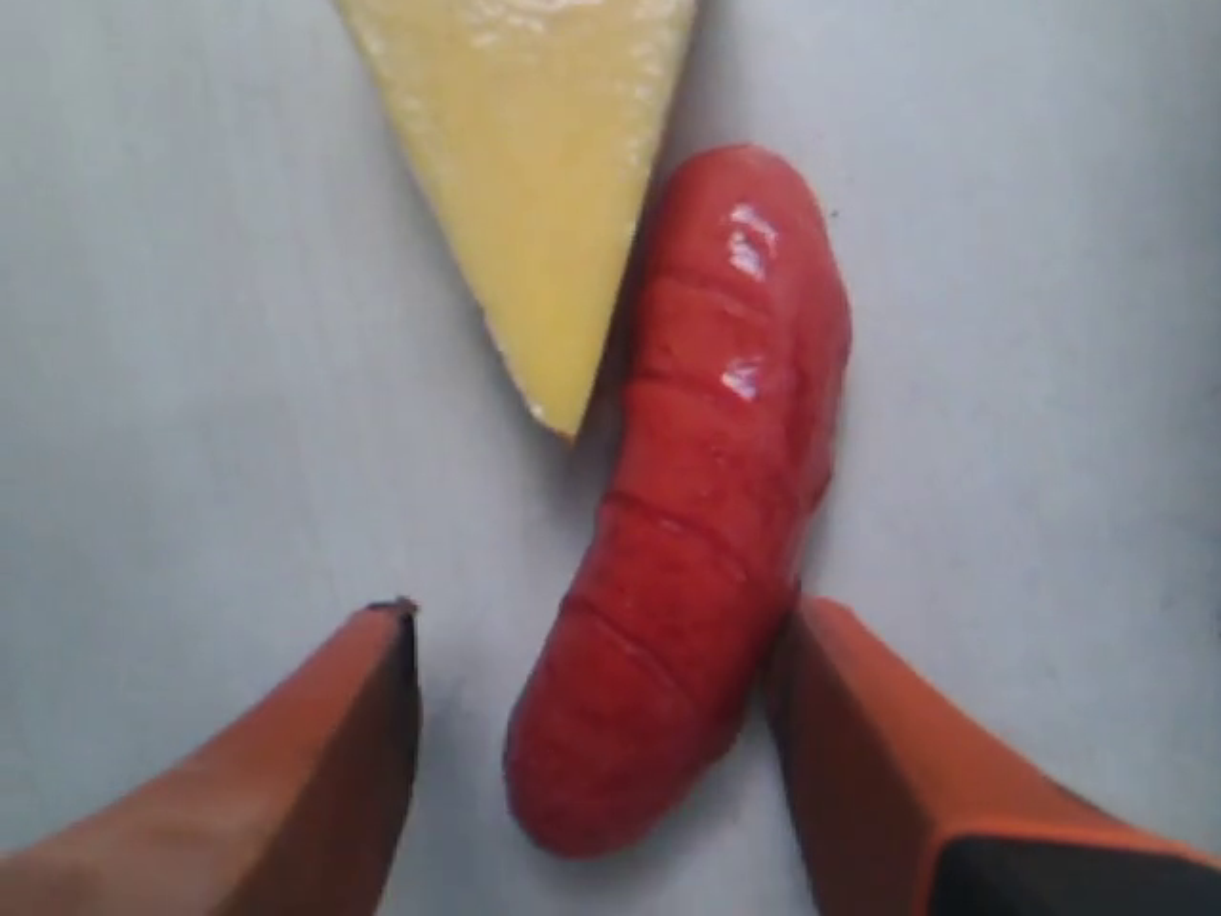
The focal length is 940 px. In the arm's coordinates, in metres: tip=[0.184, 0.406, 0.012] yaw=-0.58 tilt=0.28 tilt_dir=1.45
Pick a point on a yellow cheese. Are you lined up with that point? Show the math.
Yellow cheese: at (533, 155)
Spot straight below the gripper: (603, 669)
Offset right in the picture ≈ -0.007 m
Offset up in the picture ≈ 0.062 m
Picture right, in the arm's axes = (cos(yaw), sin(yaw)) = (cos(-0.58), sin(-0.58)) = (0.836, -0.548)
Picture up, in the arm's axes = (-sin(yaw), cos(yaw)) = (0.548, 0.836)
Move = offset right * picture right + offset up * picture up = -0.007 * (0.836, -0.548) + 0.062 * (0.548, 0.836) = (0.028, 0.056) m
Goal = tip + move = (0.184, 0.406) + (0.028, 0.056) = (0.212, 0.462) m
Distance to move = sqrt(0.028^2 + 0.056^2) = 0.063 m
Lined up (within 0.02 m)? 0.063 >= 0.02, so no
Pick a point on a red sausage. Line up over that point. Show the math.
Red sausage: at (699, 514)
Spot straight below the gripper: (603, 669)
Offset right in the picture ≈ 0.011 m
Offset up in the picture ≈ 0.023 m
Picture right, in the arm's axes = (cos(yaw), sin(yaw)) = (cos(-0.58), sin(-0.58)) = (0.836, -0.548)
Picture up, in the arm's axes = (-sin(yaw), cos(yaw)) = (0.548, 0.836)
Move = offset right * picture right + offset up * picture up = 0.011 * (0.836, -0.548) + 0.023 * (0.548, 0.836) = (0.022, 0.013) m
Goal = tip + move = (0.184, 0.406) + (0.022, 0.013) = (0.206, 0.419) m
Distance to move = sqrt(0.022^2 + 0.013^2) = 0.026 m
Lined up to begin with (within 0.02 m)? 0.026 >= 0.02, so no
